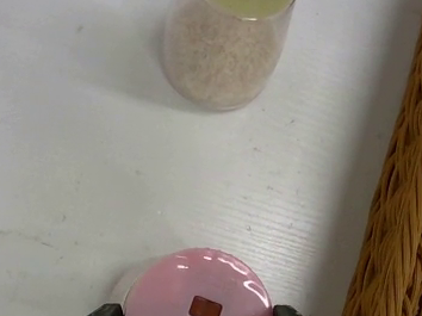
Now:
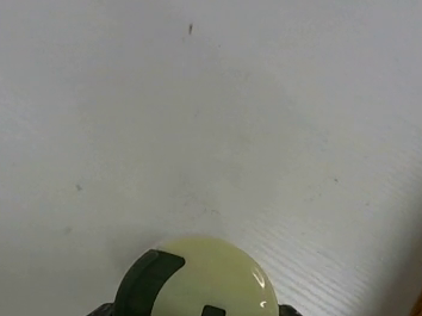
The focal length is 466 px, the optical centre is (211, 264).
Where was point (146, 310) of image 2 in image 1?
moved
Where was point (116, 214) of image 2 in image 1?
[122, 7]
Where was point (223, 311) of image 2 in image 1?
moved
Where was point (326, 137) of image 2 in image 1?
out of view
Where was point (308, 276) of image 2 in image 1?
[314, 36]
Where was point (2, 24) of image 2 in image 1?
out of view
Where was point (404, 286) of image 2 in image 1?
[403, 32]
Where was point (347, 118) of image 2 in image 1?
out of view
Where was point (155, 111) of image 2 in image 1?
out of view
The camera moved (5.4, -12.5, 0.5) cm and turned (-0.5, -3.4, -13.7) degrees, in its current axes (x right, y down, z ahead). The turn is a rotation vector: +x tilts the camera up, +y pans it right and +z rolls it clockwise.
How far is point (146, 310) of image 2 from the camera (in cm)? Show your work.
Same point in image 1: it moved, so can't triangulate
Depth by eye ≈ 12.9 cm
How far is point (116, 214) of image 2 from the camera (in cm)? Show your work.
Same point in image 1: (122, 7)
Lens distortion: small
With the camera's turn undone = (122, 7) rotated by (0.5, 3.4, 13.7) degrees = (213, -7)
Shift in y = -7 - 214 = -221 px
Pixels from centre = -7 - 264 = -271 px
Depth = (focal length * move down - pixels from centre * move ahead) / shift = (466 * (-12.5) - (-271) * 0.5) / (-221) = (-5825 - (-135.5)) / (-221) = -5689.5 / (-221) = 25.7 cm
